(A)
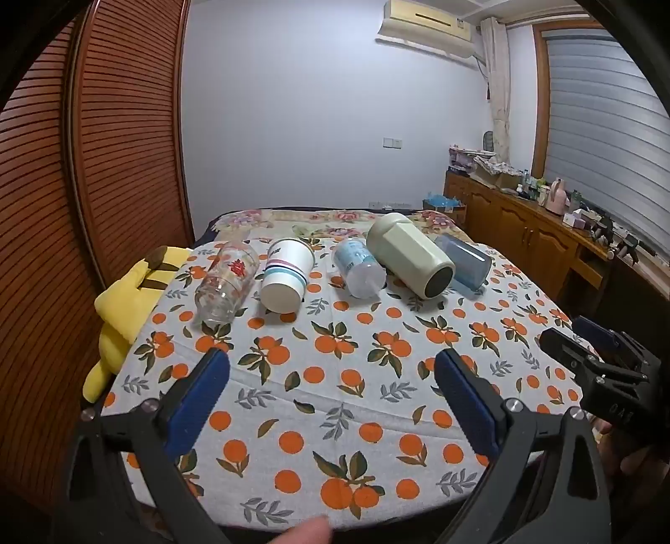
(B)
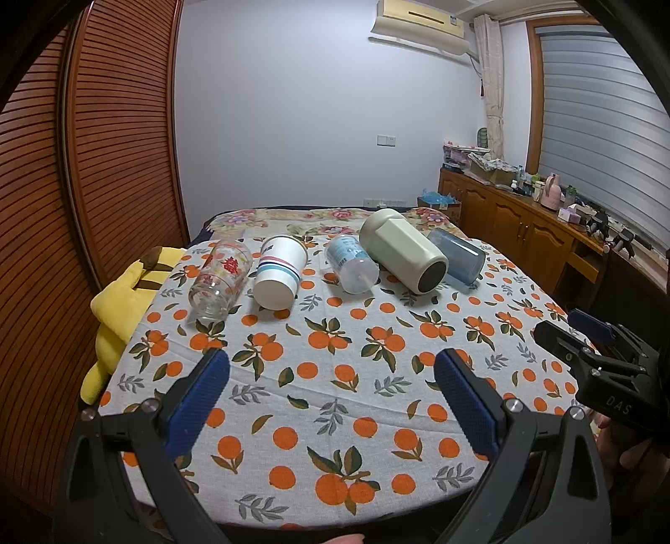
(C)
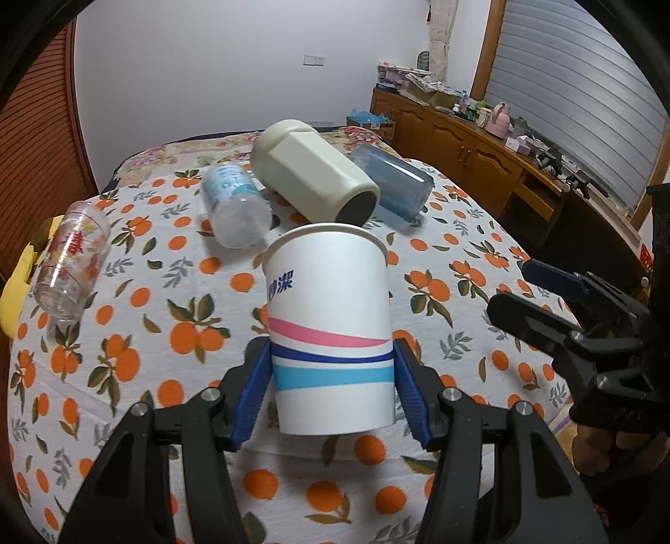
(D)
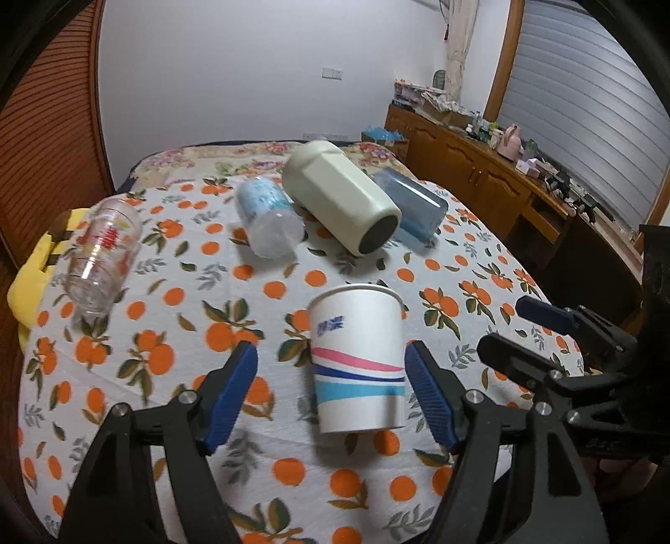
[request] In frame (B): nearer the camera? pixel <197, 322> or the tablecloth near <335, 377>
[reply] The tablecloth near <335, 377> is in front.
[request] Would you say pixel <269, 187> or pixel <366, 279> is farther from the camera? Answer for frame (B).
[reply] Pixel <269, 187> is further away.
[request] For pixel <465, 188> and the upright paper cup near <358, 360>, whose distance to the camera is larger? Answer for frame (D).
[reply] Pixel <465, 188> is the farther one.
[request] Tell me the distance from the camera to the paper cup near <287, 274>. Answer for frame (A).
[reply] Its depth is about 11.9 in.
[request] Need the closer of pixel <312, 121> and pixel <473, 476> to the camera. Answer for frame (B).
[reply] It's pixel <473, 476>.
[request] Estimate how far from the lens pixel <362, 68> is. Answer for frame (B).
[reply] Around 63.5 in.
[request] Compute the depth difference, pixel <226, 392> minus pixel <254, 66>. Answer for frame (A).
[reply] -49.8 in.
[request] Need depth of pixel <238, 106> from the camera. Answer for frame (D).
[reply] Around 61.8 in.
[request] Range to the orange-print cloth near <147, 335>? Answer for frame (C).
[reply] 6.1 in.
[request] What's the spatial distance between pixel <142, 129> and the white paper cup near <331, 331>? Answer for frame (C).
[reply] That's roughly 88.2 in.
